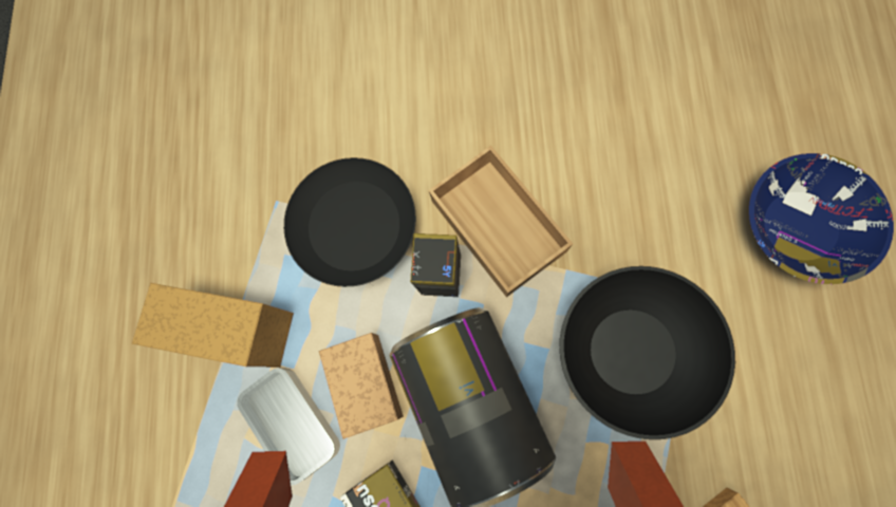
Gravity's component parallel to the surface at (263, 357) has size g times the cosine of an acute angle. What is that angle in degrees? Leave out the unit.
0
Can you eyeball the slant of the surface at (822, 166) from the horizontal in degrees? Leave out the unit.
56
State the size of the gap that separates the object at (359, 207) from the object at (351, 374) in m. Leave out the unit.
0.037
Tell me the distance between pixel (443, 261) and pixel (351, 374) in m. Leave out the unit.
0.105
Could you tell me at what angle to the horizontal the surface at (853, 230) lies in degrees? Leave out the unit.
47
